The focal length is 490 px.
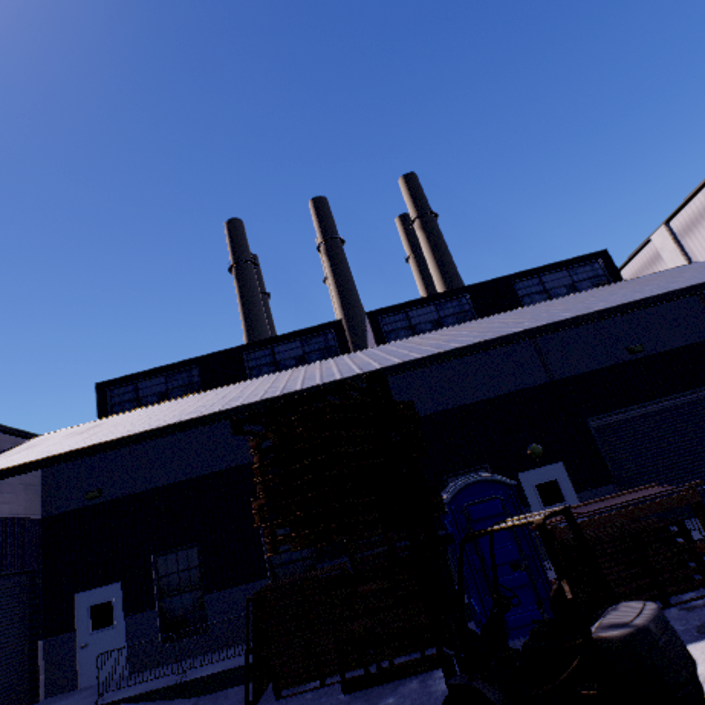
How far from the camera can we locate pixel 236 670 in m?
11.9

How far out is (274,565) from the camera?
50.9 feet

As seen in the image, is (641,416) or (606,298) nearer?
(606,298)

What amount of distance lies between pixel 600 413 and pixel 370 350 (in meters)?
7.71

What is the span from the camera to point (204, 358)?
2073cm

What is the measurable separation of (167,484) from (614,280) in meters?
19.4

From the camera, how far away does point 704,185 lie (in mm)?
17092

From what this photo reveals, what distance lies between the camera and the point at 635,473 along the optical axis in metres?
16.2

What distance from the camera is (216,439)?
1661cm

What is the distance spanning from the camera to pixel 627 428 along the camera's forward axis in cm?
1665

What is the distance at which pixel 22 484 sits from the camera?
1535cm

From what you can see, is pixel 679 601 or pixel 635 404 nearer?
pixel 679 601

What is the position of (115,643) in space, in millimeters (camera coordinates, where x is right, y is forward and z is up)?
(-7132, 14870, -8629)

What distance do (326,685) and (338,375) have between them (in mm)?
6172

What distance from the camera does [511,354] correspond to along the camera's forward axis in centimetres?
1729

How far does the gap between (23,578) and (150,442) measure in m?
5.20

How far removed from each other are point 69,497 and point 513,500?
14.0 meters

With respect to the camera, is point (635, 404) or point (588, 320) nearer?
point (588, 320)

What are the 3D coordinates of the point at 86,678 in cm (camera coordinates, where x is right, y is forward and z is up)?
(-784, 1460, -949)

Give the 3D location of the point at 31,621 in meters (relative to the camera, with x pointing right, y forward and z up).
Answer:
(-9.63, 14.67, -7.99)

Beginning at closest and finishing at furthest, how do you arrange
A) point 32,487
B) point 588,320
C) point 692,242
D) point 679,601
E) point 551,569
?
point 679,601
point 588,320
point 551,569
point 32,487
point 692,242

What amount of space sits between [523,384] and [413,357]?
7.10 meters

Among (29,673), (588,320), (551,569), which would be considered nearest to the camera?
(588,320)
